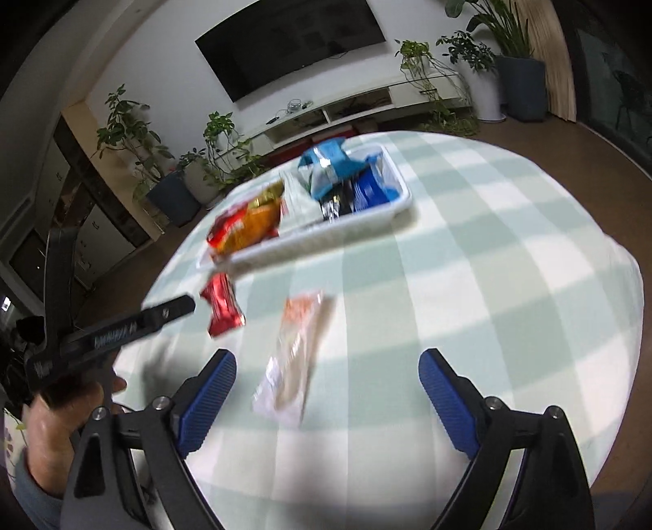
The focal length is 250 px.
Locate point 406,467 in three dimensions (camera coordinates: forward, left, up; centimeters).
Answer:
(11.0, -4.6, -10.6)

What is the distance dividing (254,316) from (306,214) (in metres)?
0.124

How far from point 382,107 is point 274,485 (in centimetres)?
198.4

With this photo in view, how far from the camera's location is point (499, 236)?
0.178 metres

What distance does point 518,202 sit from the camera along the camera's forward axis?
191 millimetres

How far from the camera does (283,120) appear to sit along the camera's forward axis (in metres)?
1.587

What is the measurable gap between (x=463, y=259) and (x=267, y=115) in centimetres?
217.2

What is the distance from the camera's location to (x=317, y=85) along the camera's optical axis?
1.532m

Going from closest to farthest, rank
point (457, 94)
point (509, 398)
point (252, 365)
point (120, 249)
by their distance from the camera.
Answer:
point (509, 398) → point (252, 365) → point (457, 94) → point (120, 249)

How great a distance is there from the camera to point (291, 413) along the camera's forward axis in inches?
6.37

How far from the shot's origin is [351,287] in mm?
215

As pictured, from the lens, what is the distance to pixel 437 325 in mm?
161

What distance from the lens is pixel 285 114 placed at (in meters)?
1.667

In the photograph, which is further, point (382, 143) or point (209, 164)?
point (209, 164)

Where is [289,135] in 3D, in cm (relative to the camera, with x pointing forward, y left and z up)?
(178.9, 30.5, 122.2)

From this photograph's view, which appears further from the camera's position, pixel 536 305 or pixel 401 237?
pixel 401 237

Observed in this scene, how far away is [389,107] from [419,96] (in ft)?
0.791

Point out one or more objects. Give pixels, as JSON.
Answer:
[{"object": "clear-wrapped snack", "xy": [296, 359]}]
